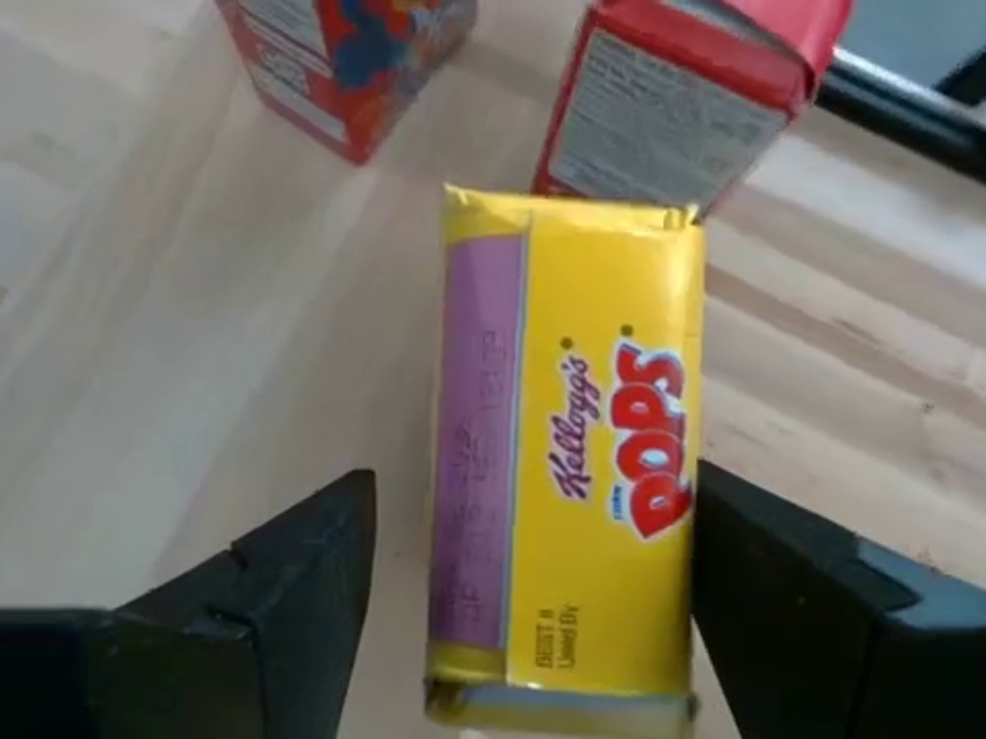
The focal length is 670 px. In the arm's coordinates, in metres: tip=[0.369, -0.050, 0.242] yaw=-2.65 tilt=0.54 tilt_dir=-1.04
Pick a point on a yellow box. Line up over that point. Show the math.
Yellow box: pixel (570, 452)
Where the gripper would land: (530, 483)
Offset right in the image: about 0.003 m
Offset up in the image: about 0.003 m
Image right, in the arm's axes = (cos(yaw), sin(yaw)) = (cos(-2.65), sin(-2.65)) = (-0.882, -0.472)
Image up, in the arm's axes = (-sin(yaw), cos(yaw)) = (0.472, -0.882)
Move = offset right * image right + offset up * image up = 0.003 * (-0.882, -0.472) + 0.003 * (0.472, -0.882) = (-0.001, -0.004) m
Goal = tip + move = (0.369, -0.050) + (-0.001, -0.004) = (0.368, -0.054) m
Length of the move = sqrt((-0.001)^2 + (-0.004)^2) = 0.004 m
Already lined up (within 0.02 m)? 0.004 < 0.02, so yes
